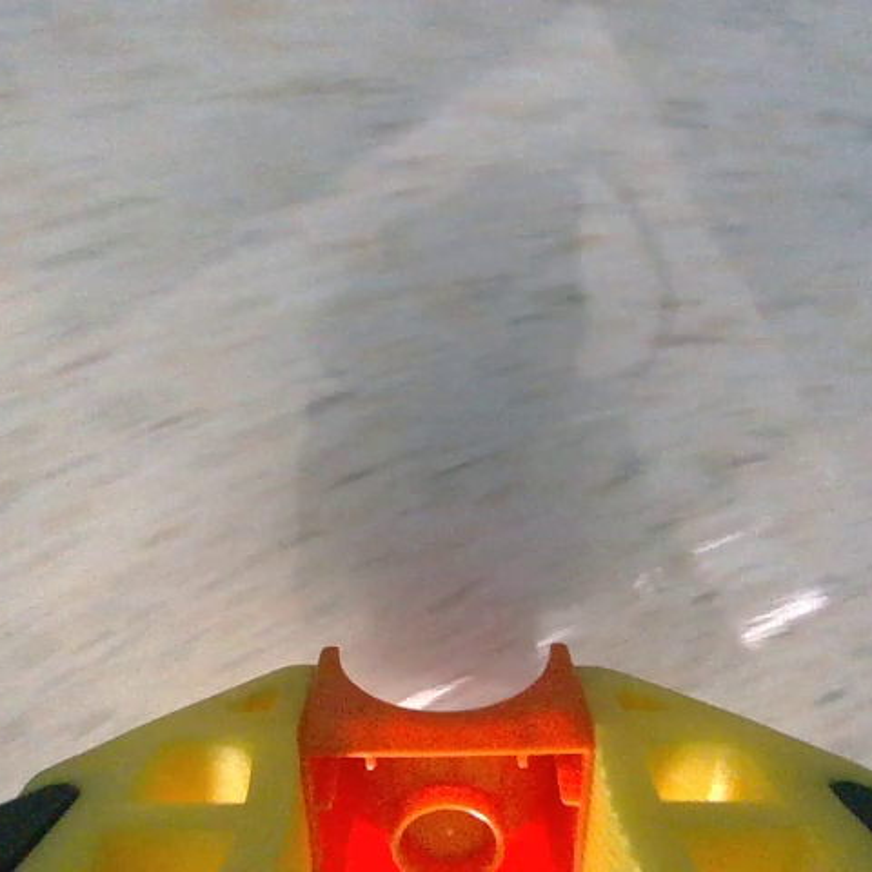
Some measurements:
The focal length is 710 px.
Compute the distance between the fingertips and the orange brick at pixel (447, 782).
1.7 centimeters.
